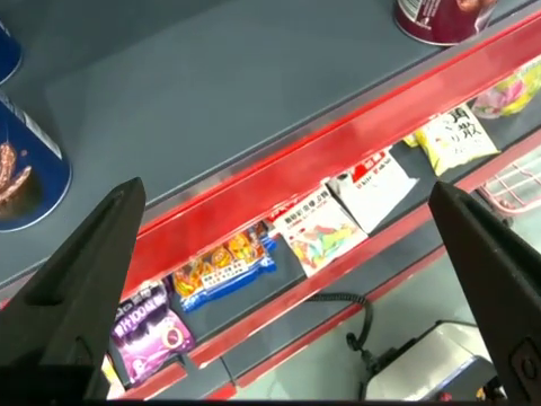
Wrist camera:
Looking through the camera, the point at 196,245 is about 9.2 inches away.
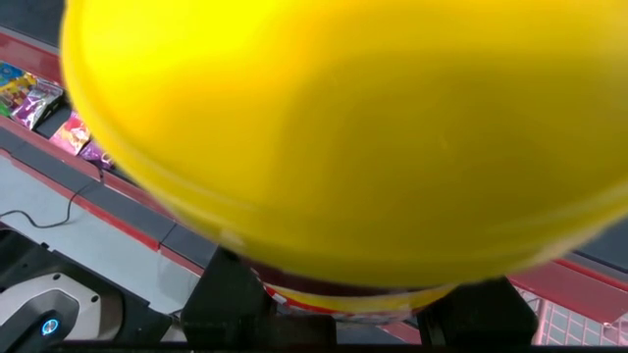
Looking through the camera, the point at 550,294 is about 9.4 inches away.
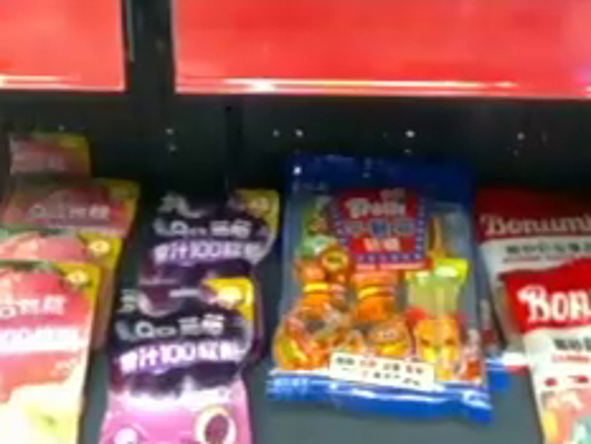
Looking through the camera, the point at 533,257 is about 26.9 inches away.
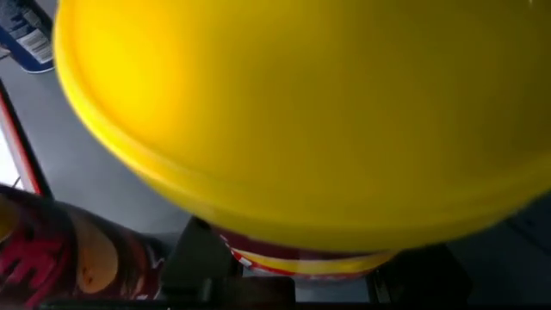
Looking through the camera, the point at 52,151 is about 11.4 inches away.
